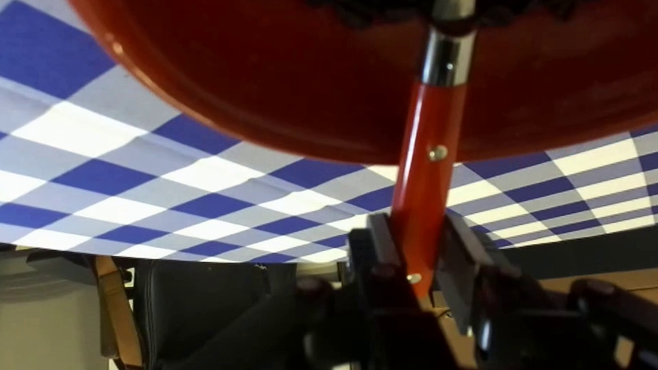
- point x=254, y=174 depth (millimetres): 305
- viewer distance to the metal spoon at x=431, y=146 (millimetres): 133
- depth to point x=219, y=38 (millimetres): 121
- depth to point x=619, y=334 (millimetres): 112
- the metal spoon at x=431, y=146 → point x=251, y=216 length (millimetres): 265
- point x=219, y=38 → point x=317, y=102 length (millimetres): 29
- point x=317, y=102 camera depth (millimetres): 131
